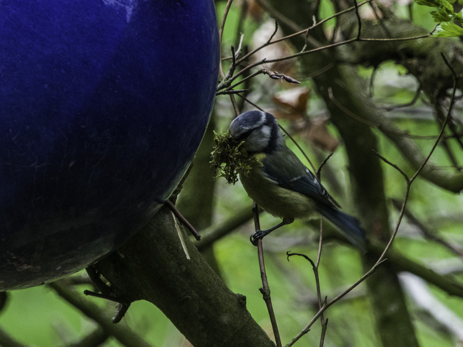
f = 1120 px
Along the camera's viewing axis, the blue tit is sixty-nine centimetres out.
The distance from the camera to pixel (262, 186) is sixty-nine centimetres.
The camera sees pixel (36, 212) at a depth of fifty-eight centimetres.
